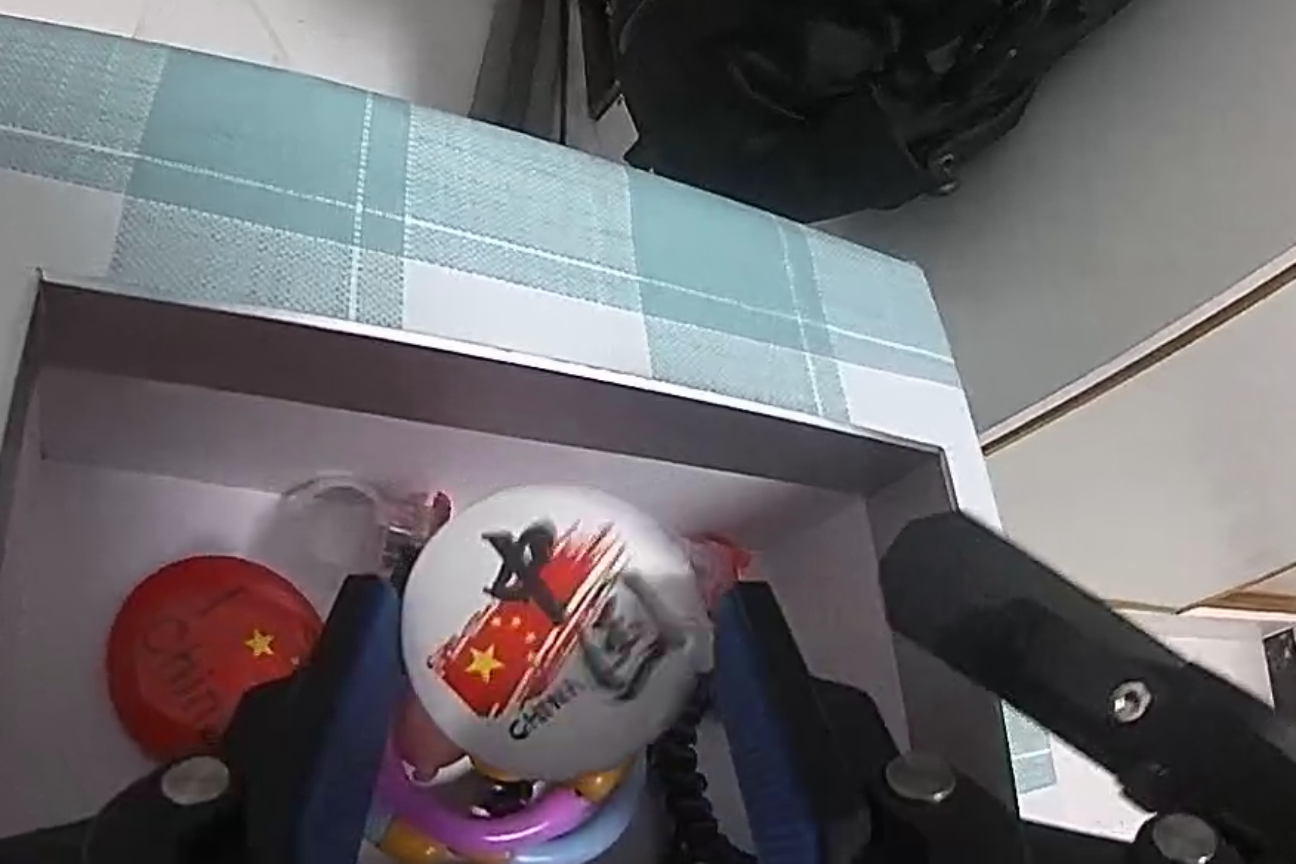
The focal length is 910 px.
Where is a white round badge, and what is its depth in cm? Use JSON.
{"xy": [557, 622], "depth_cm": 11.7}
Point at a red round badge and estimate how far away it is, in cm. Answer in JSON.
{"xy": [203, 629], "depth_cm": 15.2}
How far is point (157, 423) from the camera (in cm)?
14.9
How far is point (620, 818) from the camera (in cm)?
16.0
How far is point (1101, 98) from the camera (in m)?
0.402
